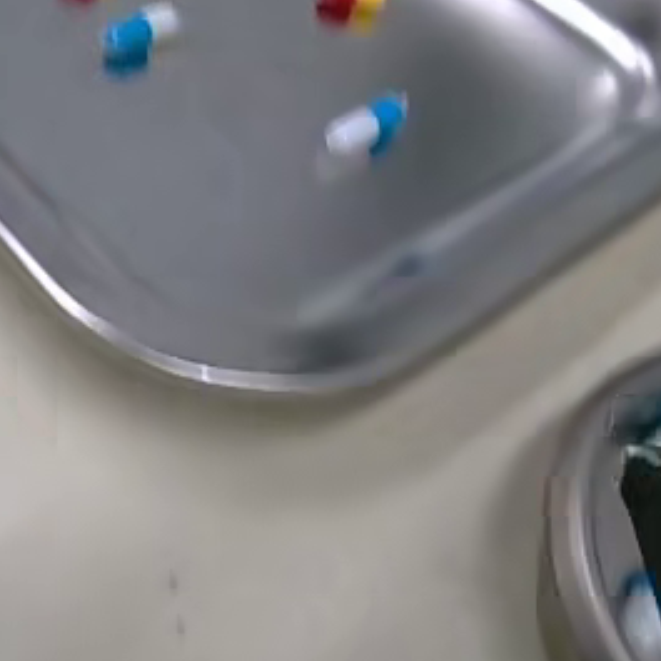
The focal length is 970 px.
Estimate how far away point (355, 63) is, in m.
0.252
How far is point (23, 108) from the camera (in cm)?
22.1
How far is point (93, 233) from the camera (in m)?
0.203
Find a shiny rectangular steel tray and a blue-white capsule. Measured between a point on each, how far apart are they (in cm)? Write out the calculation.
Shiny rectangular steel tray: at (579, 58), depth ≈ 26.4 cm
Blue-white capsule: at (362, 133), depth ≈ 22.6 cm
Offset in the image plane ≈ 7.4 cm
Depth offset = 26.4 - 22.6 = 3.8 cm
Straight-line distance = sqrt(offset in the image plane^2 + depth offset^2) = sqrt(7.4^2 + 3.8^2) = 8.3 cm
